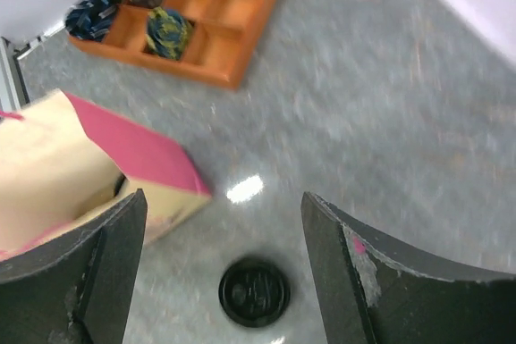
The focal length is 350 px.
I need the width of the black lid at [254, 288]. Round it. Reply in plain English.

A gripper closing on the black lid at [254, 288] needs an opening of about 0.09 m.

